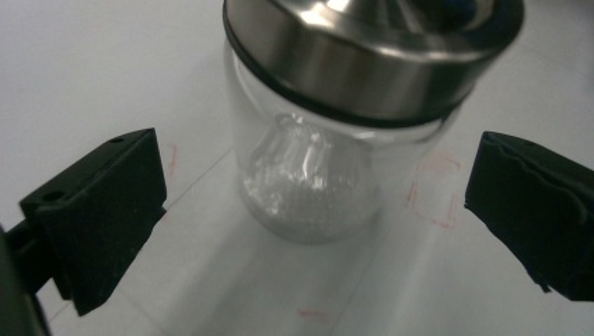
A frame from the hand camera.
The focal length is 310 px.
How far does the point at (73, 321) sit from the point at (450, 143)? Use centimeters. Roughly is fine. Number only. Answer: 21
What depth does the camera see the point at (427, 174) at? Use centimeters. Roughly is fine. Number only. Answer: 17
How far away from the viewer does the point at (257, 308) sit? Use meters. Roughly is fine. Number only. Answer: 0.13
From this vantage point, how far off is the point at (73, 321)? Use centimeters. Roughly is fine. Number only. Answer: 12
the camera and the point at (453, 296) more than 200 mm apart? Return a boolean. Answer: false
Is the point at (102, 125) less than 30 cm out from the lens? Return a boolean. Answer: true
